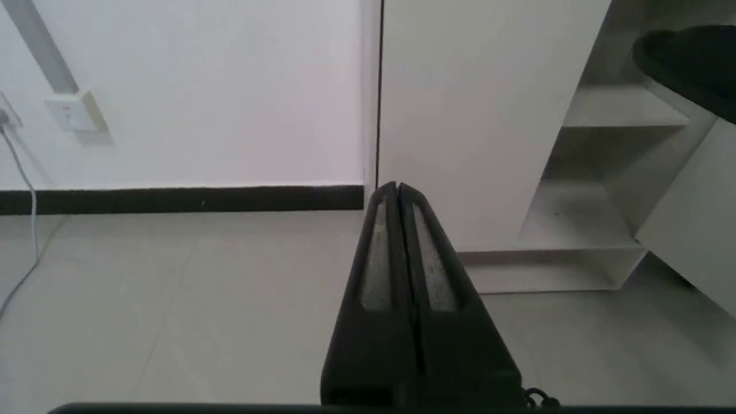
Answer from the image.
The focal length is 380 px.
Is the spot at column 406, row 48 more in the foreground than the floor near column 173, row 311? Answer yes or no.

yes

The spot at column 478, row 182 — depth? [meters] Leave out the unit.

0.511

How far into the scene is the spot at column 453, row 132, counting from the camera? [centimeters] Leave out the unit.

46.0

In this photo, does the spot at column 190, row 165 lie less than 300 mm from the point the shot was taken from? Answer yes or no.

no

